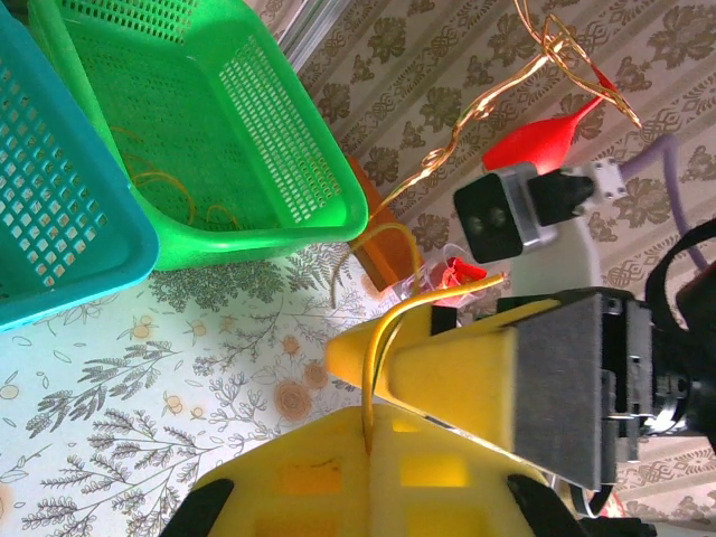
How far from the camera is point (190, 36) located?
0.54 metres

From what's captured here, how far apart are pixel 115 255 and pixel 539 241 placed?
9.33 inches

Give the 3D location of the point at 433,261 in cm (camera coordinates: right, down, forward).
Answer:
(9.4, -1.1, 57.3)

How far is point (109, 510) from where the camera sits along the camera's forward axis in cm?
26.4

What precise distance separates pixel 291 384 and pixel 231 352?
0.210 feet

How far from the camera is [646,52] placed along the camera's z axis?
52.5 centimetres

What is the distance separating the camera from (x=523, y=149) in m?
0.56

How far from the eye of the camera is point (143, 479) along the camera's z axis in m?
0.28

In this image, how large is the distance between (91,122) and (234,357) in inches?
8.24

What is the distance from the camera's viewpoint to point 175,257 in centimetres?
34.0

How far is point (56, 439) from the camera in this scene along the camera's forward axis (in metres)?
0.27

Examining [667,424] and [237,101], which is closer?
[667,424]

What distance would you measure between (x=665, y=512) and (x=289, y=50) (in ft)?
3.05

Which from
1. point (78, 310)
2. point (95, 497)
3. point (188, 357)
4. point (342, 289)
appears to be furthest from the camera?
point (342, 289)

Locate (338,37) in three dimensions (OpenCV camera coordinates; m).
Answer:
(-0.039, -0.386, 0.721)

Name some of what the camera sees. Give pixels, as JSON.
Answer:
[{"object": "cord", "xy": [371, 349]}]

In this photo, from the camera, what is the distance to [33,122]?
0.28 metres

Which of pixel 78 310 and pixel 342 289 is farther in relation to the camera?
pixel 342 289
